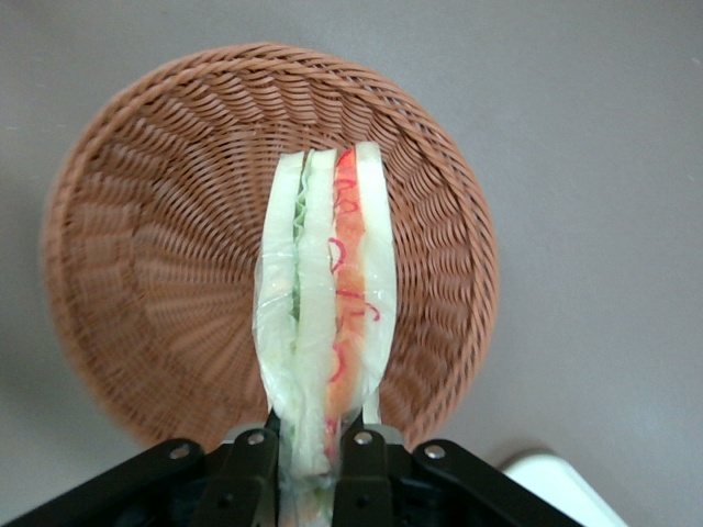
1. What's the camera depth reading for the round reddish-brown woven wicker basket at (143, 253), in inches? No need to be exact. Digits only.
12
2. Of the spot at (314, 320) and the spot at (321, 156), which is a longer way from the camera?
spot at (321, 156)
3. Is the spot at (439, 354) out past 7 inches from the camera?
Yep.
